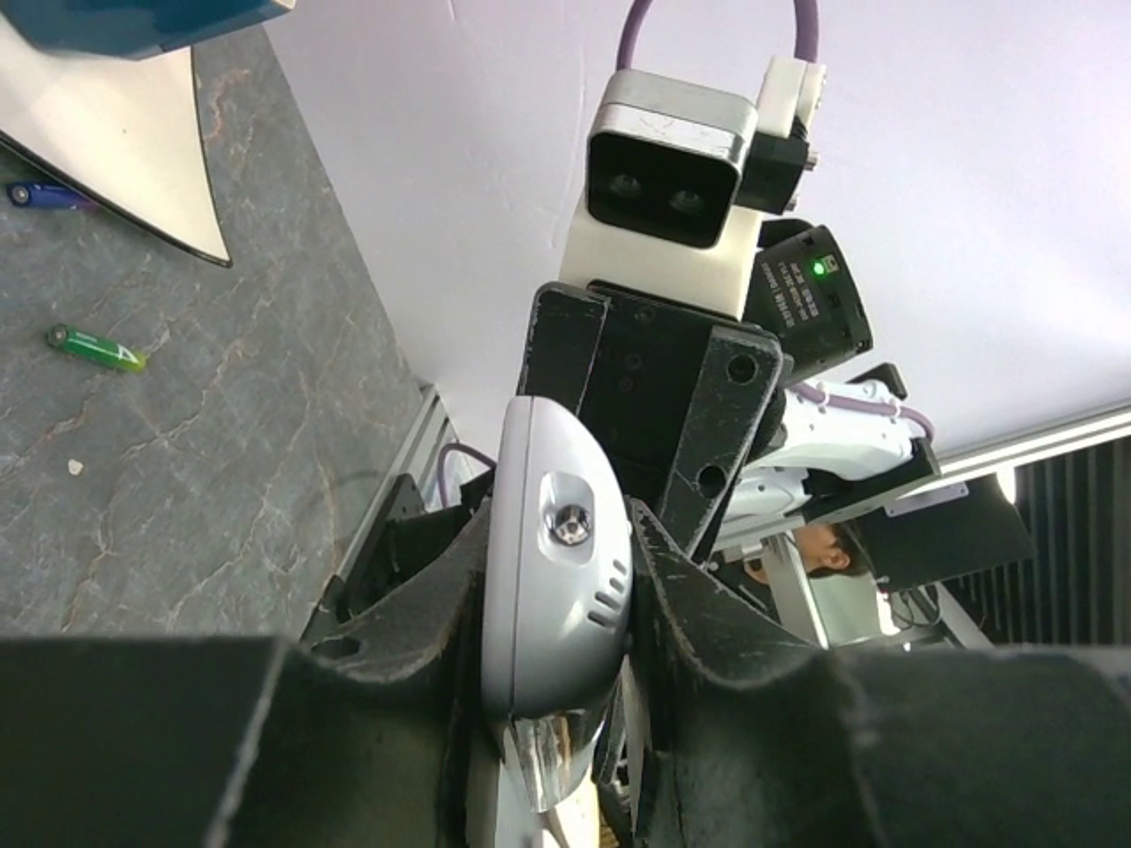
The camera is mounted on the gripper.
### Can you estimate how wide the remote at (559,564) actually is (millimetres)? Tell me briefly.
19 millimeters or so.

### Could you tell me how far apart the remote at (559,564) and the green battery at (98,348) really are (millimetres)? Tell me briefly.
Somewhere around 300 millimeters.

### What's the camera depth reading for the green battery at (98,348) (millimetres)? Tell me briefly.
The depth is 298 millimeters.

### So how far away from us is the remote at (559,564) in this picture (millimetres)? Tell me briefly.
Roughly 86 millimeters from the viewpoint.

